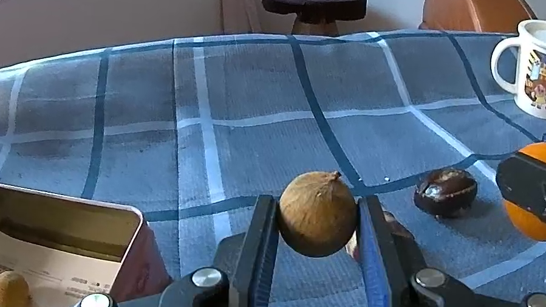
Thinking about their actual sizes, which is smaller, the dark wrinkled fruit located at (446, 191) or the brown round fruit located at (317, 207)?
Options: the dark wrinkled fruit | the brown round fruit
the brown round fruit

Answer farther or closer: relative to the camera, which way must the dark wrinkled fruit located at (446, 191) move to reach the brown round fruit located at (317, 207)?
Options: farther | closer
closer

From the camera's view, to reach the brown round fruit located at (317, 207), which way must the dark wrinkled fruit located at (446, 191) travel horizontally?
Options: left | right
left

